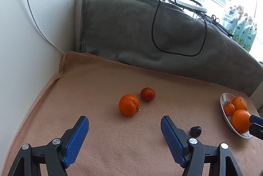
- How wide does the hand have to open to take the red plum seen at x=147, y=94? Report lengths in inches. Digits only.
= 1.3
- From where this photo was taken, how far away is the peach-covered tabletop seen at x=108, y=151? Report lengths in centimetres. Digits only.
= 16.0
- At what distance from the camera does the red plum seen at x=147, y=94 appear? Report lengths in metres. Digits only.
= 0.243
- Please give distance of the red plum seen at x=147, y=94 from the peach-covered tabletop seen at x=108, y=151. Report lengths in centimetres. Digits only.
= 13.7
